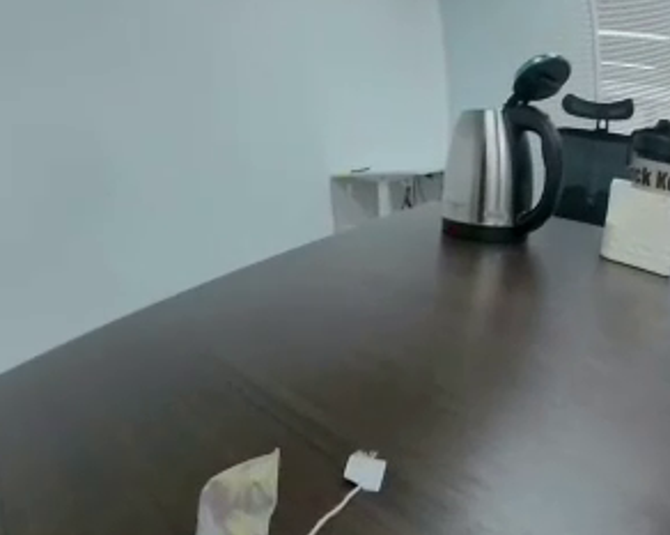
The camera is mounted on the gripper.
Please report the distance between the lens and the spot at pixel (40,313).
About 106.6 cm
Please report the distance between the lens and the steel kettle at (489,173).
About 59.4 cm
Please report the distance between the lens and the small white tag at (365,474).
About 17.7 cm
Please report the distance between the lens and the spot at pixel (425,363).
About 28.2 cm
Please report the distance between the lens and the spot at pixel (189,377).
About 27.2 cm
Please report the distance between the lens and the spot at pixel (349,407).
About 23.4 cm
